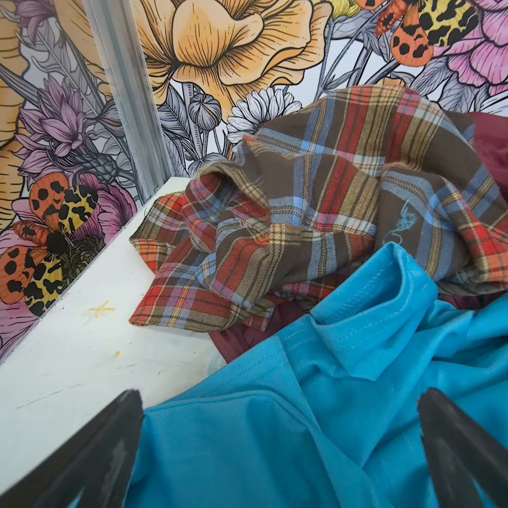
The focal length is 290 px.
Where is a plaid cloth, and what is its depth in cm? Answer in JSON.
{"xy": [343, 194], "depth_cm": 20.6}
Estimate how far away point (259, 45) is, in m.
0.372
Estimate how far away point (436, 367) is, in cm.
17.3
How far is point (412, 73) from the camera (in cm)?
36.2
